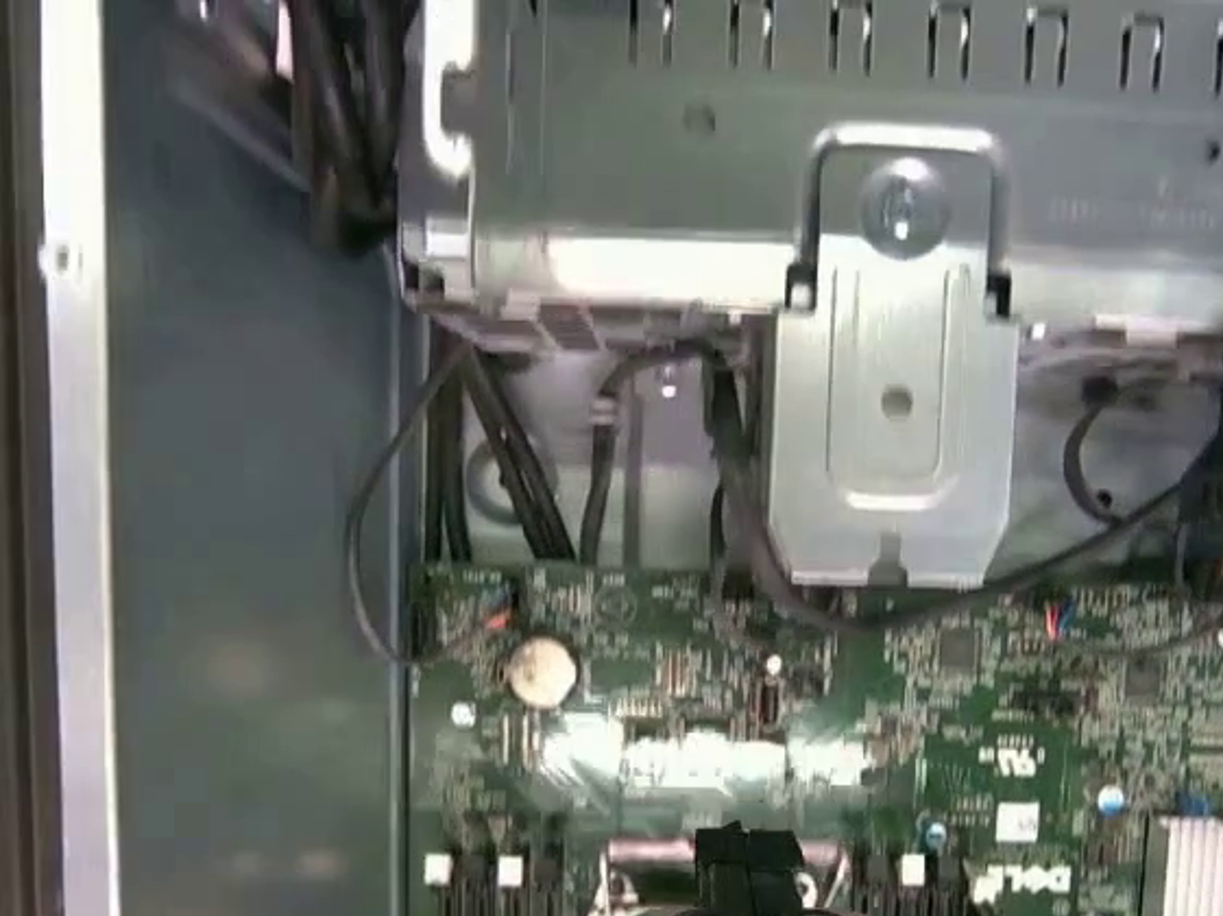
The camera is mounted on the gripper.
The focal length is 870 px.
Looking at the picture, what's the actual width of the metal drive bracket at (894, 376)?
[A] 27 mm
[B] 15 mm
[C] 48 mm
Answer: C
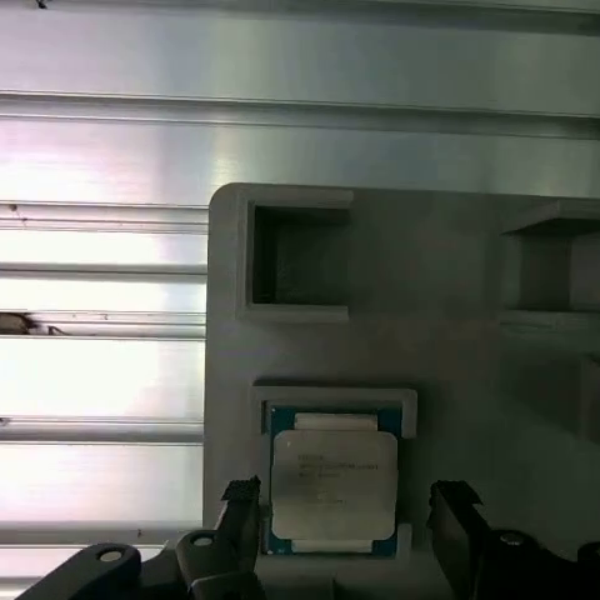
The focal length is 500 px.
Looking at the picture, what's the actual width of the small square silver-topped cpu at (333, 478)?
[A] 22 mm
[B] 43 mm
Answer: B
